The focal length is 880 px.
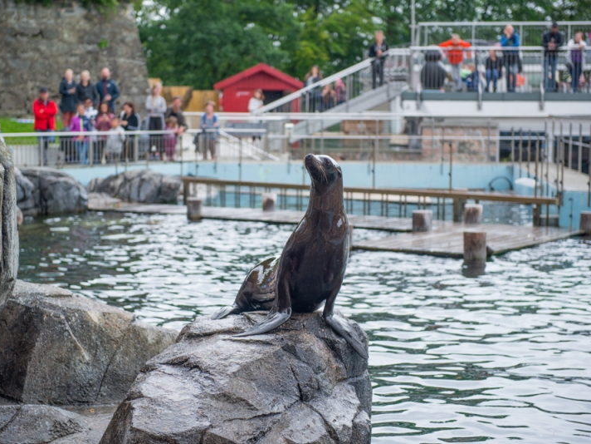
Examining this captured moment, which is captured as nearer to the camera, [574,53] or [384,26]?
[574,53]

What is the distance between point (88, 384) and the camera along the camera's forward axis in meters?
6.97

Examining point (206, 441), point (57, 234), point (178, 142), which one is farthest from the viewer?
point (178, 142)

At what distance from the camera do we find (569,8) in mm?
40446

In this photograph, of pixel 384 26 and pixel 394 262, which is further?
pixel 384 26

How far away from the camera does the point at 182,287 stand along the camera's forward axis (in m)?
11.6

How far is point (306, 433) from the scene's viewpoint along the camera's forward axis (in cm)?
508

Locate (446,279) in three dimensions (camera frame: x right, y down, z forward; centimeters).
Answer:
(209, 80, 1223)

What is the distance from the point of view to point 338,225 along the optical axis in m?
5.86

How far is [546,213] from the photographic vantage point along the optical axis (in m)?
17.7

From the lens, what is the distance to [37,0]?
26.5 metres

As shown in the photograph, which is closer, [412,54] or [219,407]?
[219,407]

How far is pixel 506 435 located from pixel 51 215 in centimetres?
1428

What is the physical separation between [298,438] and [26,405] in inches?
84.0

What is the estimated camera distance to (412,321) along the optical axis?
9928 mm

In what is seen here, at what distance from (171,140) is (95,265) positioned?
36.8 feet

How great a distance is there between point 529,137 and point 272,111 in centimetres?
887

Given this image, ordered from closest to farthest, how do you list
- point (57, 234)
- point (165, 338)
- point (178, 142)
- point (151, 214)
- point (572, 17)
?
point (165, 338)
point (57, 234)
point (151, 214)
point (178, 142)
point (572, 17)

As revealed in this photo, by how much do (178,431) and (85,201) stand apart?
608 inches

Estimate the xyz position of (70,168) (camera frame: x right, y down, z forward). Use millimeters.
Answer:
(-5457, -1301, 21288)

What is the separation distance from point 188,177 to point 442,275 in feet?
34.5

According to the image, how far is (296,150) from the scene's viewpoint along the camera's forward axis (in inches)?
961

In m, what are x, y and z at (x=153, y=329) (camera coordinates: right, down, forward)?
(-1.22, 0.92, 7.52)
